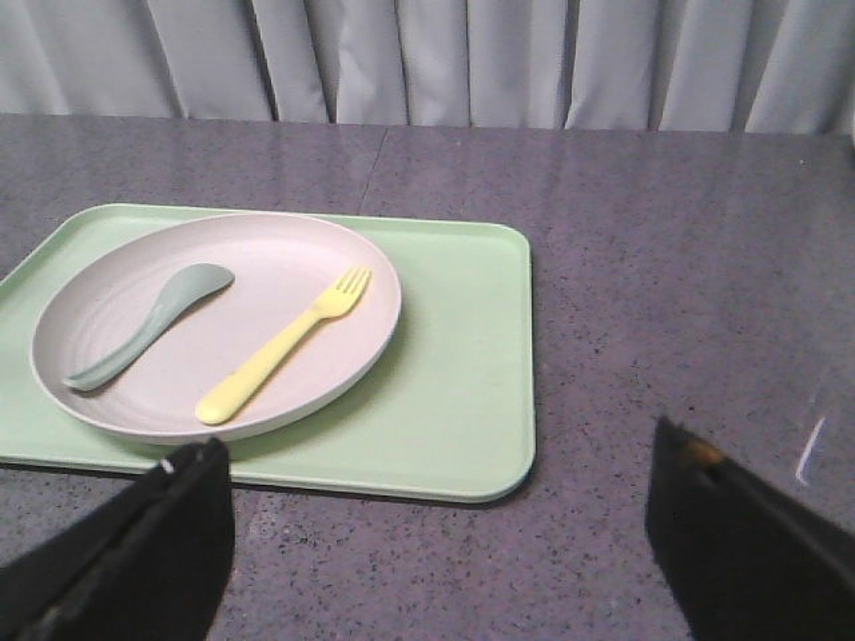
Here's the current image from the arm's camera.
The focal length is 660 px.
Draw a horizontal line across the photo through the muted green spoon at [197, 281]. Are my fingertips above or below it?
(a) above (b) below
b
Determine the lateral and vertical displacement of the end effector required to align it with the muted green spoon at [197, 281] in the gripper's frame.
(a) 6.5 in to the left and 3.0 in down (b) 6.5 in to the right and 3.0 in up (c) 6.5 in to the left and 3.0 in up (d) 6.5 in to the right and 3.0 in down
a
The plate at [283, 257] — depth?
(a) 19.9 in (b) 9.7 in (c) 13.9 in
a
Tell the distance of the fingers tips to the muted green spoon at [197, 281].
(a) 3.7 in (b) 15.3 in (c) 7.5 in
b
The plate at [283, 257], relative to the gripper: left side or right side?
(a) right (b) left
b
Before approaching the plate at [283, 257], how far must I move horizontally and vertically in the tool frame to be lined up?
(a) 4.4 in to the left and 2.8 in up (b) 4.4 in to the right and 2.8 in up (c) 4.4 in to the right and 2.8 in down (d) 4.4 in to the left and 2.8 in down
d
